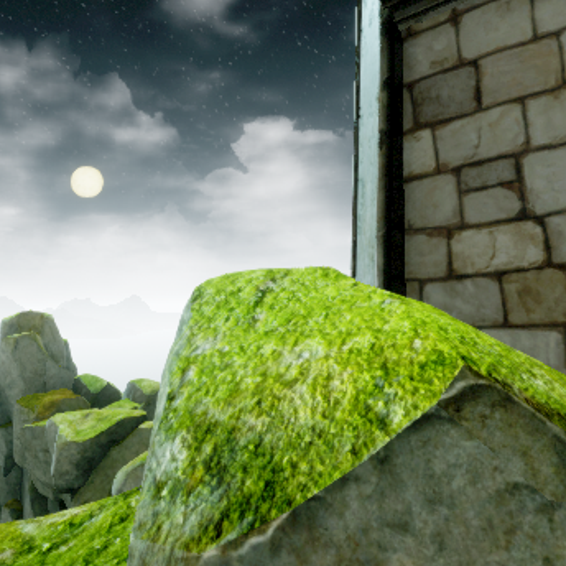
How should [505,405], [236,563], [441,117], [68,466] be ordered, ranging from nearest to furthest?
[236,563]
[505,405]
[441,117]
[68,466]

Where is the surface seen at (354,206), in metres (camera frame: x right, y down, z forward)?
(0.57, -0.67, 4.54)

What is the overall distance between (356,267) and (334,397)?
3237 mm

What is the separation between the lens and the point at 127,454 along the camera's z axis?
17.2 metres

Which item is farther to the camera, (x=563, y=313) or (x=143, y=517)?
(x=563, y=313)

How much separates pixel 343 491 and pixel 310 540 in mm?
118

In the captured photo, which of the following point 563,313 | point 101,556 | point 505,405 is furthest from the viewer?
point 563,313

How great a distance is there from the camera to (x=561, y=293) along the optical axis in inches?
130

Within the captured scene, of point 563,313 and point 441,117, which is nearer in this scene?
point 563,313

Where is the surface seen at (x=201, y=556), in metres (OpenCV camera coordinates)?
(-0.18, 0.56, 1.12)

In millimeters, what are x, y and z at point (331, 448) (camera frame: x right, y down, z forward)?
(97, 362, 1222)

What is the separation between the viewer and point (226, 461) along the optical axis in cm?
130

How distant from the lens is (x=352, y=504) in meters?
1.15

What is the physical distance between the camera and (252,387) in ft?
4.88

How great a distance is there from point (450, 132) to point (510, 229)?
2.59 feet

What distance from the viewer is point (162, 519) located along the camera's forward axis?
1246 millimetres

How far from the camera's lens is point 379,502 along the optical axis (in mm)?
1152

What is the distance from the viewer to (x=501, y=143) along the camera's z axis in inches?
139

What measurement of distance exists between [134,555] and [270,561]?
0.34 meters

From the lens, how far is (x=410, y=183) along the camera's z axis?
3.88m

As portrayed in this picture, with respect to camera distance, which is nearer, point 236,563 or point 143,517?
point 236,563

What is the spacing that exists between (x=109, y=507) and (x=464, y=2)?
150 inches

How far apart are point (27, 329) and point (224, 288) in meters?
23.9
